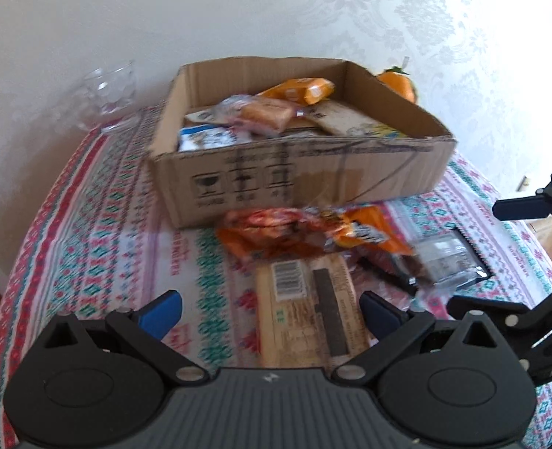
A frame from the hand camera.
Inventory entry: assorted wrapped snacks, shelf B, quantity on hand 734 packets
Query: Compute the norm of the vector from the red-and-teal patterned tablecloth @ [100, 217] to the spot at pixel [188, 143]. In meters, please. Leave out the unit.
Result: 0.110
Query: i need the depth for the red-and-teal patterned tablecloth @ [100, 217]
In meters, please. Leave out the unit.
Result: 0.214
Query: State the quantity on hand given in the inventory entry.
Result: 734 packets
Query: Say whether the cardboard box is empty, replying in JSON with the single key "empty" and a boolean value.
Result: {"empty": false}
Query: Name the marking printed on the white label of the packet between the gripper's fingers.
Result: A barcode
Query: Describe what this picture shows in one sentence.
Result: A black gripper with blue pads reaches toward a packet of biscuit-like snacks on a patterned cloth, with other wrapped items and an open cardboard box behind it.
